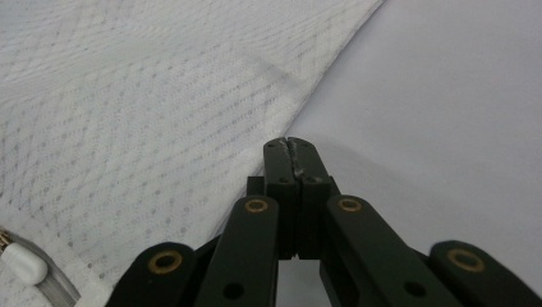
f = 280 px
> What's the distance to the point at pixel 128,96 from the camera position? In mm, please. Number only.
144
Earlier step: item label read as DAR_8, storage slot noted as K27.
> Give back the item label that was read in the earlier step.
DAR_8
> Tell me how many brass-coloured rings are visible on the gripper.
There are four brass-coloured rings.
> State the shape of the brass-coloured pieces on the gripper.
They are round rings.
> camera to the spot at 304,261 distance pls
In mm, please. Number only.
97
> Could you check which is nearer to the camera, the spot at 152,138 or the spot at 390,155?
spot at 390,155
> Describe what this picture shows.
A black gripper with its jaws together is over the edge of a white textured mesh-like fabric lying on a plain pale surface, with a small white rounded object at the lower left.
